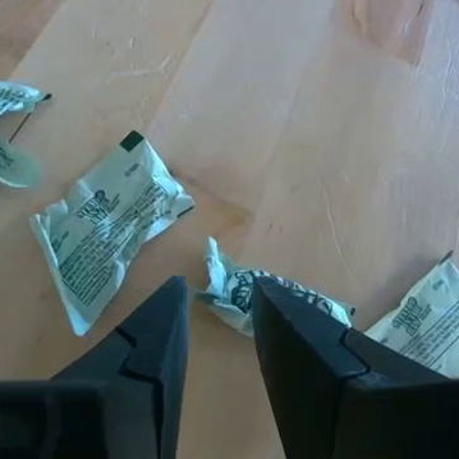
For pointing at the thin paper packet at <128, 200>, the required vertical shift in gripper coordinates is up.
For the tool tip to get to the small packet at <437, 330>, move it 69 mm right, 22 mm down and 17 mm forward.
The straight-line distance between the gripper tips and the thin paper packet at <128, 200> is 41 mm.
